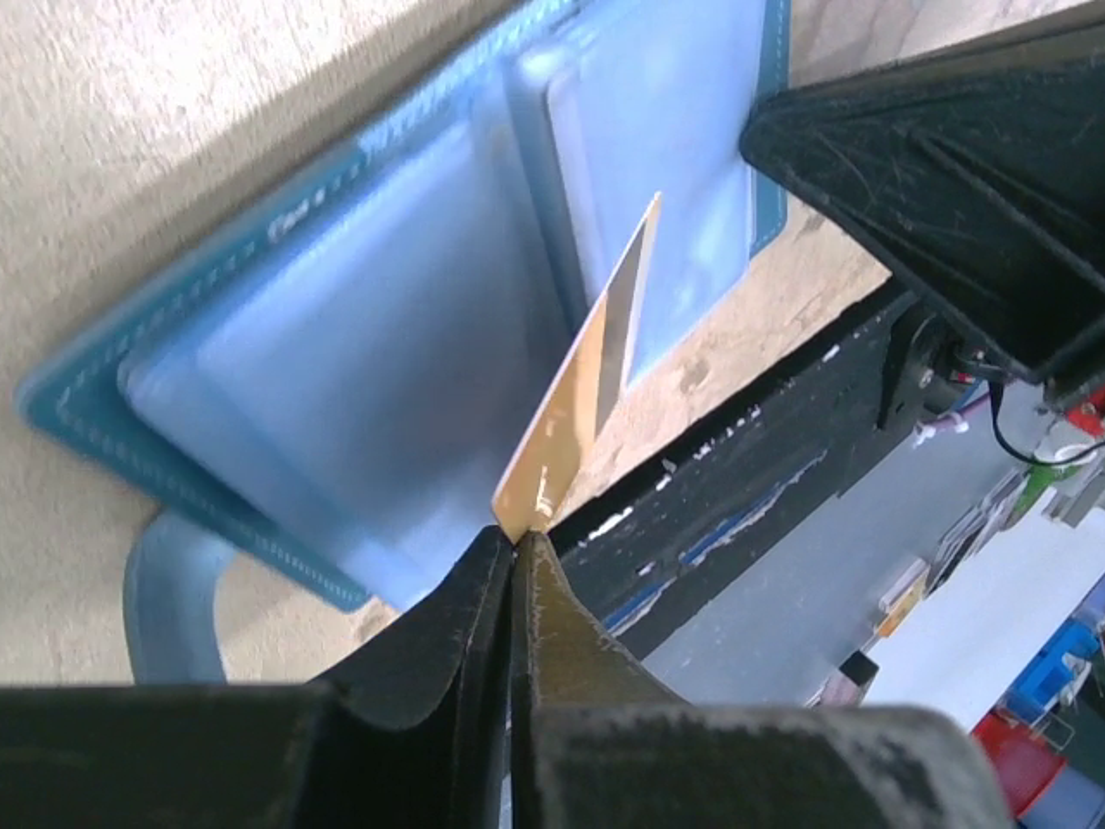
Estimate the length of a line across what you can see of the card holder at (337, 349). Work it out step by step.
Physical size: about 15.3 cm
Edges: (186, 515), (785, 45)
Size in pixels = sqrt((785 - 186)^2 + (515 - 45)^2) = 761 px
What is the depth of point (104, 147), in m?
0.10
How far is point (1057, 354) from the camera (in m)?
0.14
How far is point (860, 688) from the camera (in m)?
0.72
